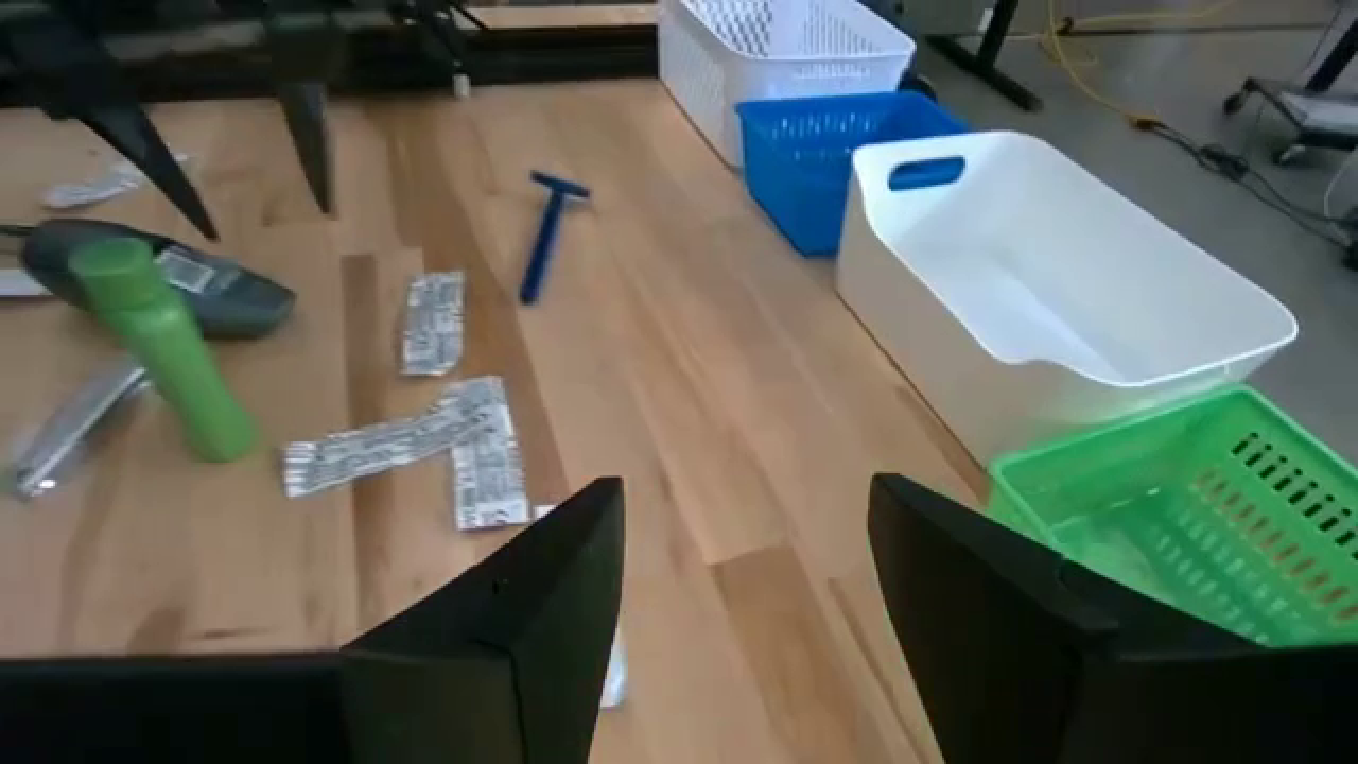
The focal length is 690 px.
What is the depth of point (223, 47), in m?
0.297
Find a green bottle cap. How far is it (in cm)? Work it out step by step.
Position in the image: (115, 268)
Edges: (109, 240), (131, 306)
Size in pixels = √((131 - 109)² + (306 - 240)²) = 70 px
Real size ≈ 2.5 cm
Distance = focal length · real size / size in pixels = 690 · 2.5 / 70 = 24.6 cm
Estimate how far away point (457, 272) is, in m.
0.397
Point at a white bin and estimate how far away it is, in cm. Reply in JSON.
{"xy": [1053, 315], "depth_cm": 42.5}
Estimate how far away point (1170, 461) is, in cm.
32.1
